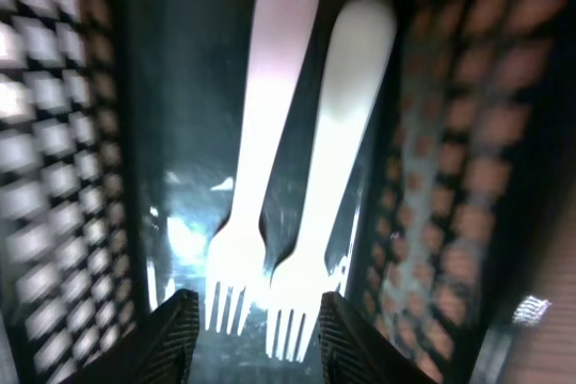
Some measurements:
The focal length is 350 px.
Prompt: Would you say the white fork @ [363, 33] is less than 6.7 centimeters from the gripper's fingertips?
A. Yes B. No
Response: B. No

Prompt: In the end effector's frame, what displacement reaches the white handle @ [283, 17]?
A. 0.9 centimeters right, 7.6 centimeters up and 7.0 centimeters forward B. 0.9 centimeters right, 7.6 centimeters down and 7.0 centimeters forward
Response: A. 0.9 centimeters right, 7.6 centimeters up and 7.0 centimeters forward

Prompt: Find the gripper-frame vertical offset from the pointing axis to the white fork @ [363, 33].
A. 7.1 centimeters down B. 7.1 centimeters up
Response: B. 7.1 centimeters up

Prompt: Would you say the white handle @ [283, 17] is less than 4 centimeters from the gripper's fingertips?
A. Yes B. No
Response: B. No

